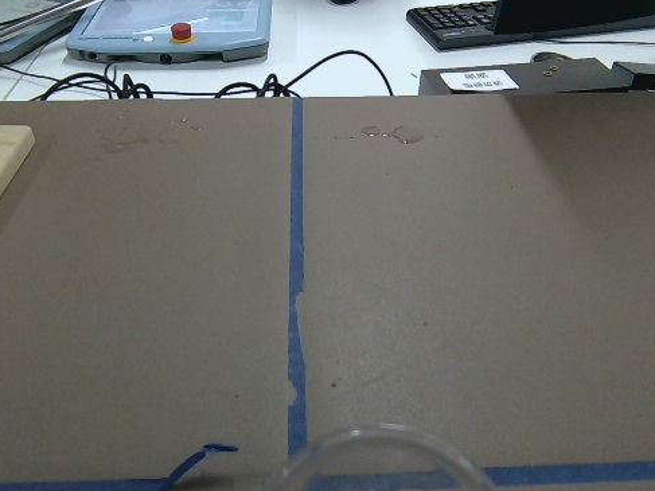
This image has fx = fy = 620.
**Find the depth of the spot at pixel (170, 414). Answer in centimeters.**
Around 34.1 centimeters.

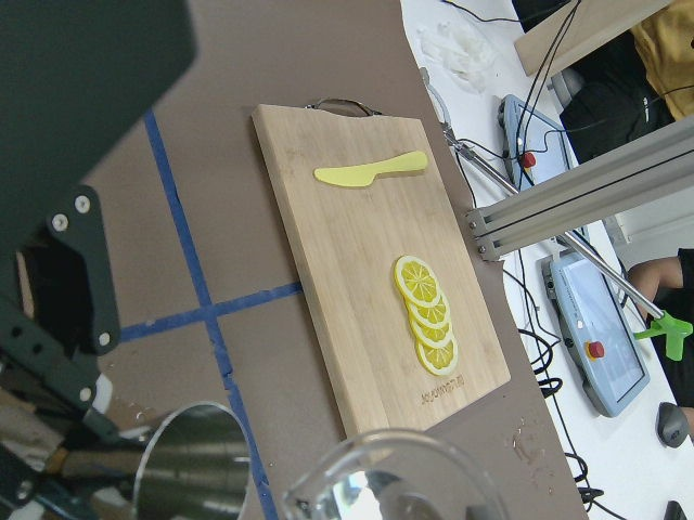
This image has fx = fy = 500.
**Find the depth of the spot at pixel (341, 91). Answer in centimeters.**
Around 56.6 centimeters.

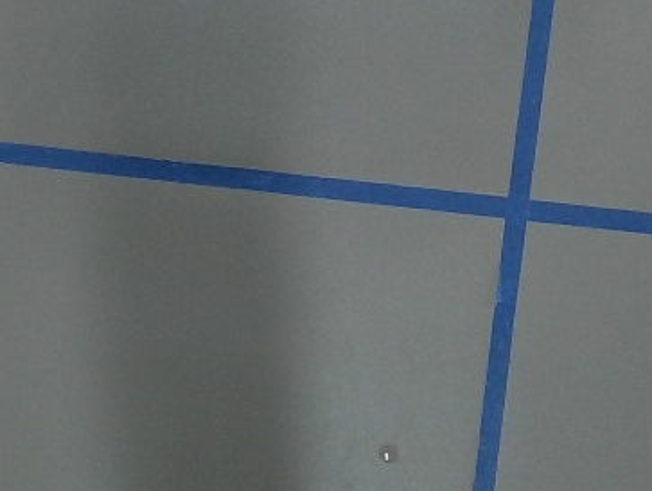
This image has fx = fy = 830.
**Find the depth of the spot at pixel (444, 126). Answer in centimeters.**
Around 38.1 centimeters.

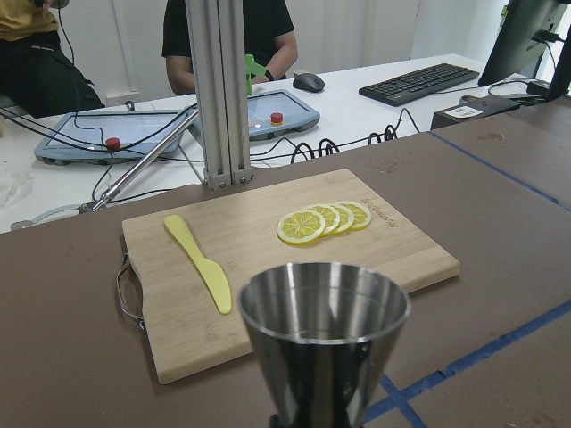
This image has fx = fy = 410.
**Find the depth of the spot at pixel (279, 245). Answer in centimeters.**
Around 47.8 centimeters.

